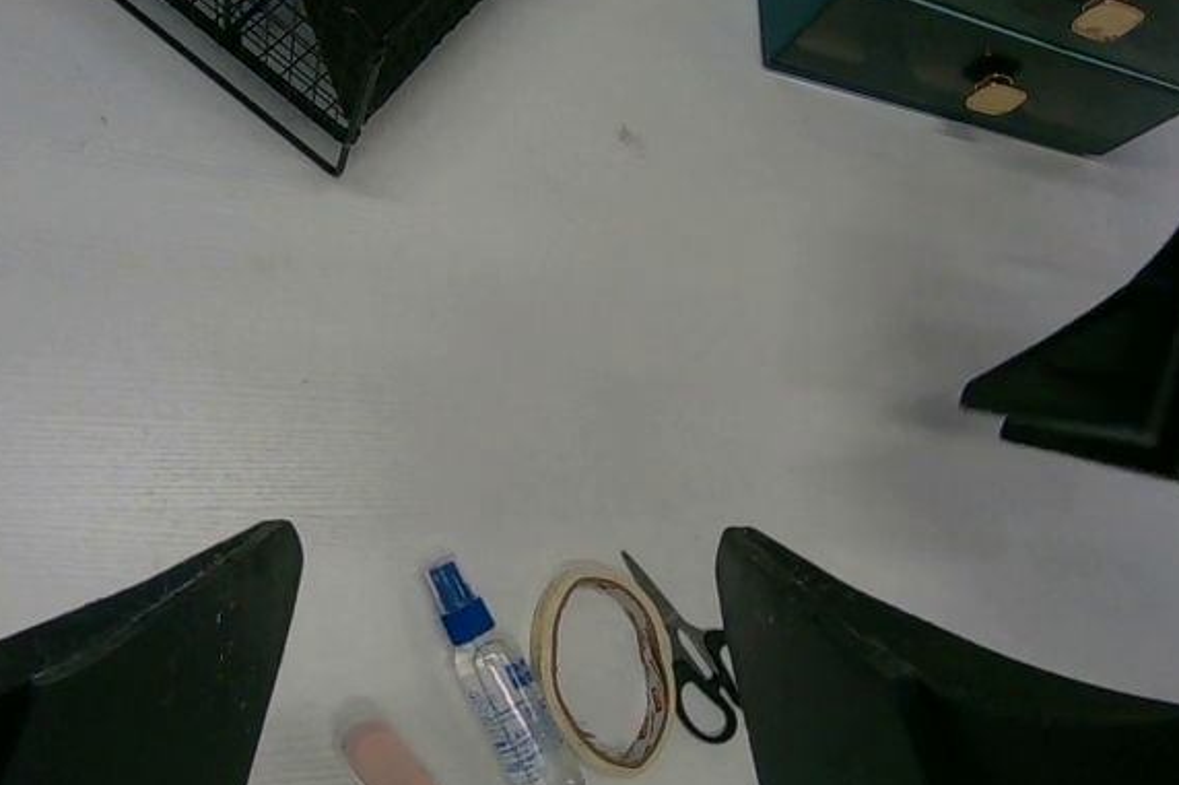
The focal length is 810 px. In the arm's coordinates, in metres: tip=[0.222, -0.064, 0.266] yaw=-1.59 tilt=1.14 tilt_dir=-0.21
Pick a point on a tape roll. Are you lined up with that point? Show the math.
Tape roll: at (598, 577)
Spot straight below the gripper: (327, 588)
Offset right in the picture ≈ 0.135 m
Offset up in the picture ≈ 0.008 m
Picture right, in the arm's axes = (cos(yaw), sin(yaw)) = (cos(-1.59), sin(-1.59)) = (-0.019, -1.000)
Picture up, in the arm's axes = (-sin(yaw), cos(yaw)) = (1.000, -0.019)
Move = offset right × picture right + offset up × picture up = 0.135 × (-0.019, -1.000) + 0.008 × (1.000, -0.019) = (0.005, -0.135) m
New position = tip + move = (0.222, -0.064) + (0.005, -0.135) = (0.227, -0.199) m
Length of the move = √(0.005² + (-0.135)²) = 0.135 m
Lined up (within 0.02 m)? 0.135 ≥ 0.02, so no
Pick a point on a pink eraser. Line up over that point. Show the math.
Pink eraser: at (384, 763)
Spot straight below the gripper: (327, 588)
Offset right in the picture ≈ 0.023 m
Offset up in the picture ≈ -0.075 m
Picture right, in the arm's axes = (cos(yaw), sin(yaw)) = (cos(-1.59), sin(-1.59)) = (-0.019, -1.000)
Picture up, in the arm's axes = (-sin(yaw), cos(yaw)) = (1.000, -0.019)
Move = offset right × picture right + offset up × picture up = 0.023 × (-0.019, -1.000) + (-0.075) × (1.000, -0.019) = (-0.075, -0.022) m
New position = tip + move = (0.222, -0.064) + (-0.075, -0.022) = (0.147, -0.086) m
Length of the move = √((-0.075)² + (-0.022)²) = 0.078 m
Already lined up (within 0.02 m)? 0.078 ≥ 0.02, so no
